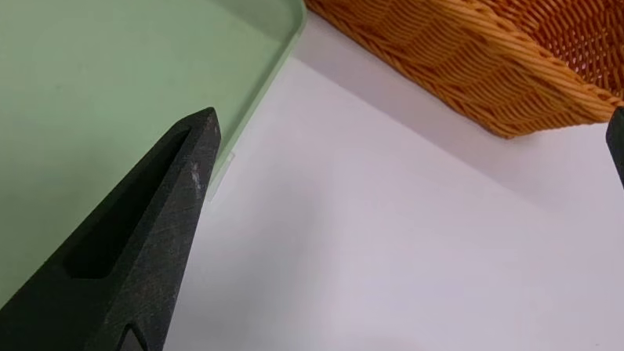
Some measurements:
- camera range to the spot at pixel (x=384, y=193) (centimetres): 28.8
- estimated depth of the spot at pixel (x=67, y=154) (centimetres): 22.7
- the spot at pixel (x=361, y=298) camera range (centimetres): 25.1
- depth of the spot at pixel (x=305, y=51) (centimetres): 31.6
